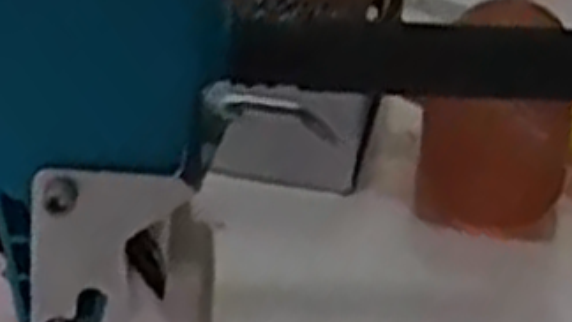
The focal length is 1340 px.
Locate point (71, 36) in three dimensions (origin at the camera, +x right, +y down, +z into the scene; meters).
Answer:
(-0.064, -0.037, 0.397)

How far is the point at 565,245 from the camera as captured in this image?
1.935 feet

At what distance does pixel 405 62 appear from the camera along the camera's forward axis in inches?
17.70

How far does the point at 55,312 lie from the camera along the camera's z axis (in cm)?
44.5

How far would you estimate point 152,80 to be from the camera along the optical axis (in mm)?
405

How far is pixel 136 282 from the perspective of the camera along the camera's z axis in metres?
0.450

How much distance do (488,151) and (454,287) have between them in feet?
0.205

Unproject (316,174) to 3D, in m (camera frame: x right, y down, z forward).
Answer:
(0.014, 0.006, 0.617)

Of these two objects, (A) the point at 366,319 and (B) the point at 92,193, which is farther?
(A) the point at 366,319

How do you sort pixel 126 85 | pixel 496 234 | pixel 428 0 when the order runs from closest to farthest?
pixel 126 85
pixel 496 234
pixel 428 0

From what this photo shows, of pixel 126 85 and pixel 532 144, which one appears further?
pixel 532 144

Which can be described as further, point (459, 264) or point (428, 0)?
point (428, 0)

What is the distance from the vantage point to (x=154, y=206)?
427 millimetres

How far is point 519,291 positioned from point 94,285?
0.199 meters

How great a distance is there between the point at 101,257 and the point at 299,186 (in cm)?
19.6

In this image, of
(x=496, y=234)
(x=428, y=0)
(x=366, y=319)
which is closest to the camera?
(x=366, y=319)

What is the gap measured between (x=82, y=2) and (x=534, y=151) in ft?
0.814

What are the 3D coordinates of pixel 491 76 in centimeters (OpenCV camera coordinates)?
(7.1, -2.9, 46.2)

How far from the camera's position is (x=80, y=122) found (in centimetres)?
41.1

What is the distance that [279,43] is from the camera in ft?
1.442

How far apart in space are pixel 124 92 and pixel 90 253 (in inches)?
2.32

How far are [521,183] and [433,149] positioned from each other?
4.1cm

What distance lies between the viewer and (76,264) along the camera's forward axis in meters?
0.437
